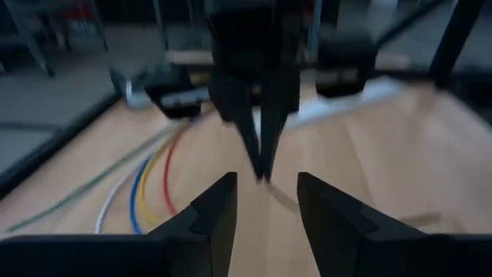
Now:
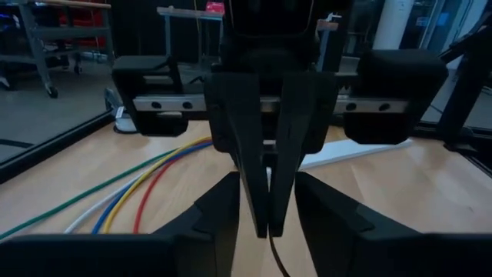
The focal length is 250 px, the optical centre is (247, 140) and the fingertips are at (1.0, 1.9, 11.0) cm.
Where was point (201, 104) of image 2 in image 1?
[207, 96]
